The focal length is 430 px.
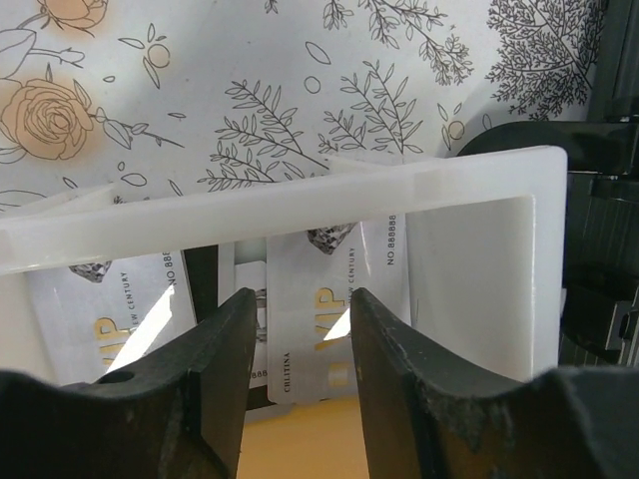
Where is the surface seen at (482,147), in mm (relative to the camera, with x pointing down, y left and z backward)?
(-35, -61, -165)

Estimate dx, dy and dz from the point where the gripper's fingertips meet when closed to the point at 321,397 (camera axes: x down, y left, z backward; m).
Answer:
(0.048, -0.007, -0.036)

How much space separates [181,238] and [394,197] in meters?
0.045

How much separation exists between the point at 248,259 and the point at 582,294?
12.7cm

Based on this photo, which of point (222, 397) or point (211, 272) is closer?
point (222, 397)

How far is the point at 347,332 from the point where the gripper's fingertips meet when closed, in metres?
0.041

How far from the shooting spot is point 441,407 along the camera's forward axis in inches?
1.94

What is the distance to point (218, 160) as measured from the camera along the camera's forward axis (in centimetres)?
16.0

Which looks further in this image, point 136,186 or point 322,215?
point 136,186

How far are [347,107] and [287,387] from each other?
0.381 ft

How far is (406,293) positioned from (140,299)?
4.16 inches

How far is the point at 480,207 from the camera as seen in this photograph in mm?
121

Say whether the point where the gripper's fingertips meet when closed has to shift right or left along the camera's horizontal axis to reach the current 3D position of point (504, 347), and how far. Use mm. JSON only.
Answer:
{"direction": "right", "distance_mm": 57}

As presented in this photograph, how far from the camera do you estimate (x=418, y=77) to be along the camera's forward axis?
170 millimetres

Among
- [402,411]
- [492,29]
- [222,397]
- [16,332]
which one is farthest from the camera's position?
[492,29]

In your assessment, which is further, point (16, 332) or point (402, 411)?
point (16, 332)

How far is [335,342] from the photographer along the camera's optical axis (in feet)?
0.590

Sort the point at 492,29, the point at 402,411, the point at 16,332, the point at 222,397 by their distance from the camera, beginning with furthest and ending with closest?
1. the point at 492,29
2. the point at 16,332
3. the point at 222,397
4. the point at 402,411

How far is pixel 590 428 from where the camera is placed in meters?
0.031

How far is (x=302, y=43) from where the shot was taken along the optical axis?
15.8cm

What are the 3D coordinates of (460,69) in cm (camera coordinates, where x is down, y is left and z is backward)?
(-6.7, -5.6, -17.3)

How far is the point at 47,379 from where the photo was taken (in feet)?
0.502

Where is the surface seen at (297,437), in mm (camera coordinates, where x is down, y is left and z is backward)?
(80, 9, -172)

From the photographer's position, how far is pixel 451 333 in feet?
0.492

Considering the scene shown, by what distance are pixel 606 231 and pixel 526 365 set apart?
0.085 metres

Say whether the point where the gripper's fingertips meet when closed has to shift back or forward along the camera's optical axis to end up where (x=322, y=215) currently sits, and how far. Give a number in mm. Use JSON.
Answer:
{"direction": "back", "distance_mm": 58}

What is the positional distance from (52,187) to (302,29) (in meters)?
0.106
